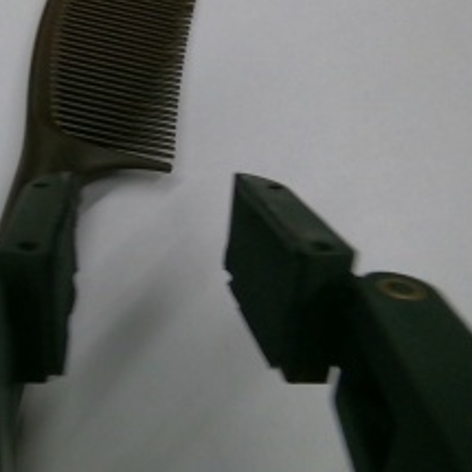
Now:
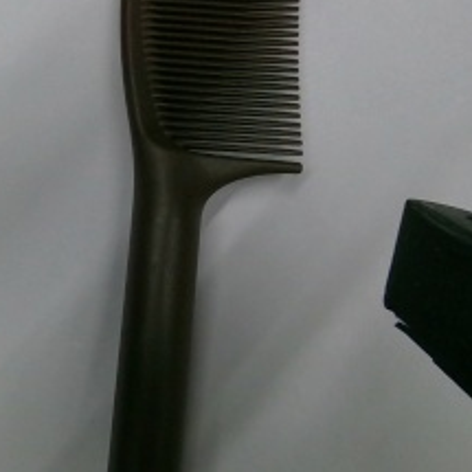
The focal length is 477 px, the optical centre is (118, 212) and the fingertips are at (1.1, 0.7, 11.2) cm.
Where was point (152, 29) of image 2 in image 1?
[65, 26]
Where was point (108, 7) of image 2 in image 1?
[33, 19]
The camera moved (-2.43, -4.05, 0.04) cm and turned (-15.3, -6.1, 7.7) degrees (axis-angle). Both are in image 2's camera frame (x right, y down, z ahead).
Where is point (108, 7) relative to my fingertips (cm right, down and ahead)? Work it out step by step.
Match in image 1: (33, 19)
Lens distortion: small
Without the rotation = (33, 19) rotated by (15.3, 6.1, -7.7) degrees = (38, -133)
Shift in y = -133 - 7 = -140 px
Pixels from centre = -133 - 212 = -345 px
Depth = (focal length × move down - pixels from centre × move ahead) / shift = (477 × (-4.05) - (-345) × 0.04) / (-140) = (-1931.85 - (-13.8)) / (-140) = -1918.05 / (-140) = 13.7 cm
Right of the camera = (x - centre x) × depth / focal length = (108 - 118) × 13.7 / 477 = -0.3 cm
Down from the camera = (y - centre y) × depth / focal length = (7 - 212) × 13.7 / 477 = -5.9 cm
From the fingertips = (right, down, depth) - fingertips = (-0.3, -5.9, 13.7) - (1.1, 0.7, 11.2) = (-1.4, -6.6, 2.5) cm
If I closed now, would that point be between the fingertips? no
